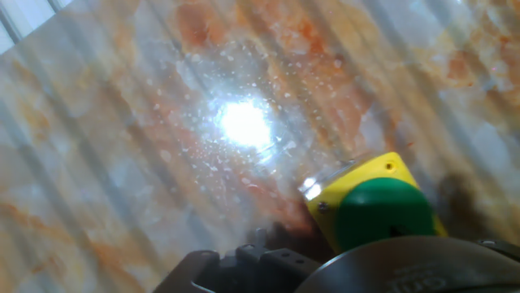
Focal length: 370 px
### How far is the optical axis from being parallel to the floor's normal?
roughly 2°

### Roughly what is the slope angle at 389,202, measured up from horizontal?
roughly 5°

